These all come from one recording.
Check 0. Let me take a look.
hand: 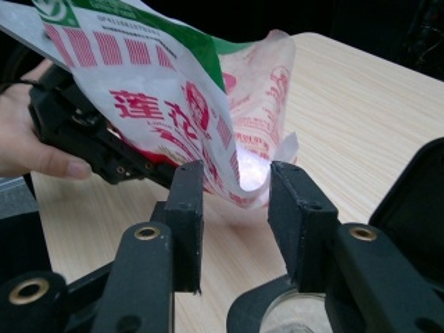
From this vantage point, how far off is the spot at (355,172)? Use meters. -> 0.336 metres
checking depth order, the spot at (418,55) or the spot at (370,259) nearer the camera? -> the spot at (370,259)
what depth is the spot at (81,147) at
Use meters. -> 0.207 metres
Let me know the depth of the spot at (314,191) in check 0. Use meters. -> 0.084 metres
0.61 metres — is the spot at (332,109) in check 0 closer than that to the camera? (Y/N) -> Y
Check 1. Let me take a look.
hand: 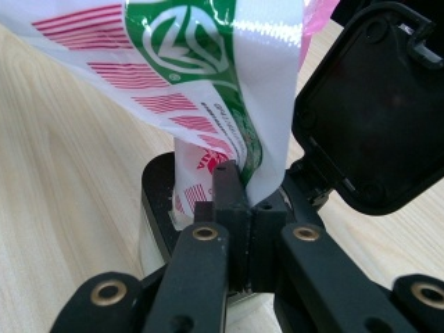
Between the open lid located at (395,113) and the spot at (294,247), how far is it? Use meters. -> 0.088 metres
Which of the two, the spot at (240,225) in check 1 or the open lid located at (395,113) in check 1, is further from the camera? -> the open lid located at (395,113) in check 1
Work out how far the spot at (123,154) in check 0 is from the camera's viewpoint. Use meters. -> 0.218 metres
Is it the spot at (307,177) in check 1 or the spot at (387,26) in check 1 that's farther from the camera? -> the spot at (307,177) in check 1
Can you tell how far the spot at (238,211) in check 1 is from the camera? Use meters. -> 0.077 metres
